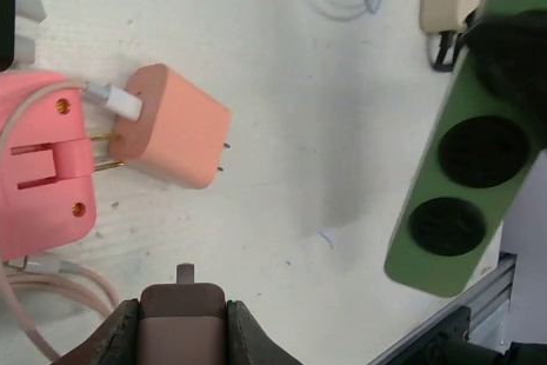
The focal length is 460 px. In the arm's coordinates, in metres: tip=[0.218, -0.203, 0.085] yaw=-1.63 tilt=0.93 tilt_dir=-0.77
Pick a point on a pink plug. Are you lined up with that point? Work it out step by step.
Pink plug: pixel (45, 203)
Going straight down, the gripper lands at: (79, 260)
Error right in the image ≈ -0.021 m
Error up in the image ≈ 0.028 m
Image right, in the arm's axes = (cos(yaw), sin(yaw)) = (cos(-1.63), sin(-1.63)) = (-0.059, -0.998)
Image up, in the arm's axes = (-sin(yaw), cos(yaw)) = (0.998, -0.059)
Move = error right × image right + error up × image up = -0.021 × (-0.059, -0.998) + 0.028 × (0.998, -0.059) = (0.029, 0.019) m
Goal = tip + move = (0.218, -0.203) + (0.029, 0.019) = (0.247, -0.184) m
Distance to move = √(0.029² + 0.019²) = 0.035 m
Lined up (within 0.02 m)? 0.035 ≥ 0.02, so no
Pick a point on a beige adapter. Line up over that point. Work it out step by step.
Beige adapter: pixel (175, 144)
Going straight down, the gripper lands at: (79, 260)
Error right in the image ≈ 0.031 m
Error up in the image ≈ 0.050 m
Image right, in the arm's axes = (cos(yaw), sin(yaw)) = (cos(-1.63), sin(-1.63)) = (-0.059, -0.998)
Image up, in the arm's axes = (-sin(yaw), cos(yaw)) = (0.998, -0.059)
Move = error right × image right + error up × image up = 0.031 × (-0.059, -0.998) + 0.050 × (0.998, -0.059) = (0.048, -0.034) m
Goal = tip + move = (0.218, -0.203) + (0.048, -0.034) = (0.266, -0.237) m
Distance to move = √(0.048² + (-0.034)²) = 0.059 m
Lined up already (within 0.02 m)? 0.059 ≥ 0.02, so no
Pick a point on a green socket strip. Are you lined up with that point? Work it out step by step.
Green socket strip: pixel (484, 144)
Going straight down, the gripper lands at: (79, 260)
Error right in the image ≈ 0.147 m
Error up in the image ≈ 0.052 m
Image right, in the arm's axes = (cos(yaw), sin(yaw)) = (cos(-1.63), sin(-1.63)) = (-0.059, -0.998)
Image up, in the arm's axes = (-sin(yaw), cos(yaw)) = (0.998, -0.059)
Move = error right × image right + error up × image up = 0.147 × (-0.059, -0.998) + 0.052 × (0.998, -0.059) = (0.043, -0.150) m
Goal = tip + move = (0.218, -0.203) + (0.043, -0.150) = (0.261, -0.353) m
Distance to move = √(0.043² + (-0.150)²) = 0.156 m
Lined up (within 0.02 m)? 0.156 ≥ 0.02, so no
